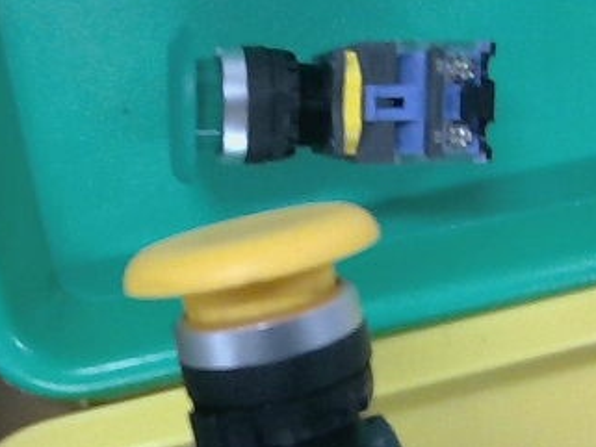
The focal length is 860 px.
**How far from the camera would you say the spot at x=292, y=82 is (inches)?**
8.1 in

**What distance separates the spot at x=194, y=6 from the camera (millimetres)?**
229 mm

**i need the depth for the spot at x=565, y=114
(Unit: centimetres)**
24.8 cm

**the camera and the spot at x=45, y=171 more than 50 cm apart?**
No

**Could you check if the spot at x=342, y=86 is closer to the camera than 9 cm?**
No

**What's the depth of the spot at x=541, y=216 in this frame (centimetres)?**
24.6 cm

